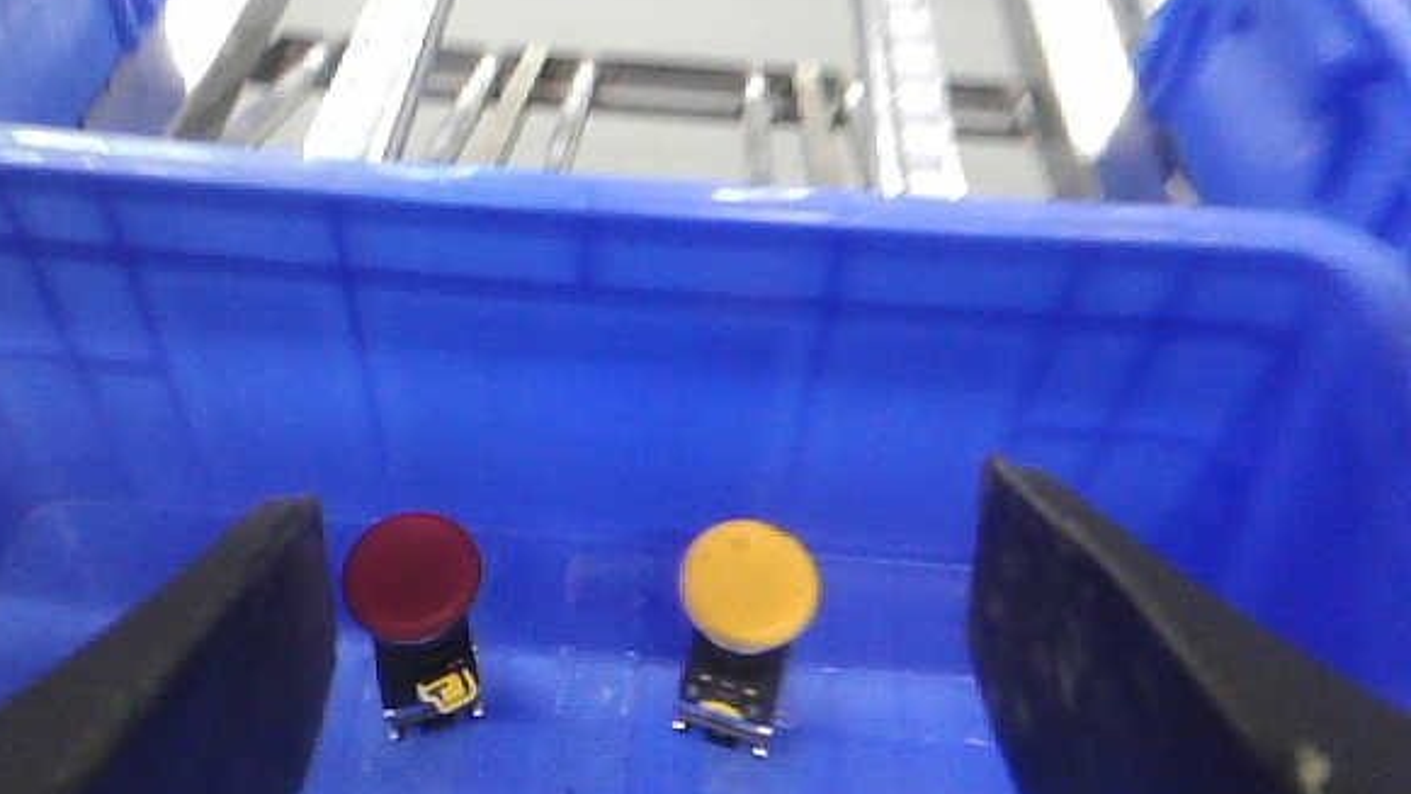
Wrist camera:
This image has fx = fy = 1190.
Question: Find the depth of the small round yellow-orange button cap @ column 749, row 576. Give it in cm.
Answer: 33.0

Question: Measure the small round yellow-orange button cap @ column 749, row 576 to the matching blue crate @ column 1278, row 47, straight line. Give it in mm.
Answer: 309

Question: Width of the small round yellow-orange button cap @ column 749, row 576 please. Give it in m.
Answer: 0.038

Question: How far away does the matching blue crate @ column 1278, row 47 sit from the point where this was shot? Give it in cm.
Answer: 46.9

